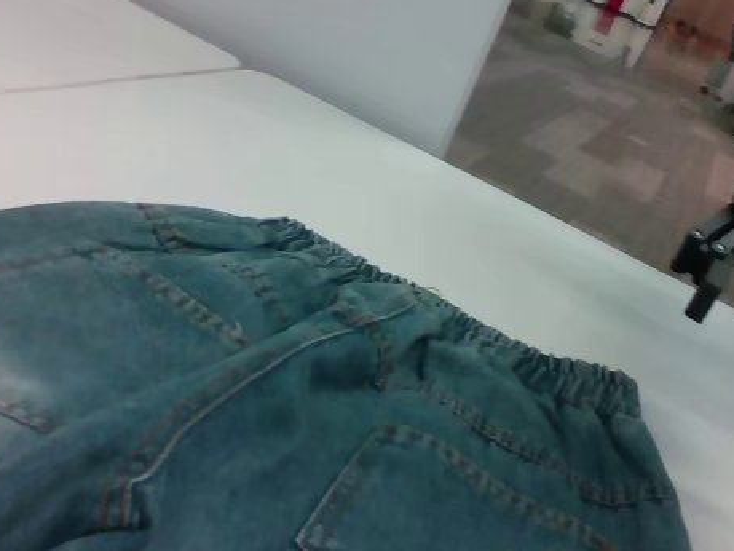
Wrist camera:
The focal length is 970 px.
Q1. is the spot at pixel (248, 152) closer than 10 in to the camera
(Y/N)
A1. N

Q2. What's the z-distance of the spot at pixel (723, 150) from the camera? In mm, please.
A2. around 5467 mm

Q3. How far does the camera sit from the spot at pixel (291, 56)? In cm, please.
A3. around 95.6 cm

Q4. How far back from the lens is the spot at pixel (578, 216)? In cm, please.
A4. around 332.8 cm

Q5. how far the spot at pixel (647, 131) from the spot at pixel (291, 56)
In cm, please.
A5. around 450.0 cm

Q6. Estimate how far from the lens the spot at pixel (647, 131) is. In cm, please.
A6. around 514.0 cm

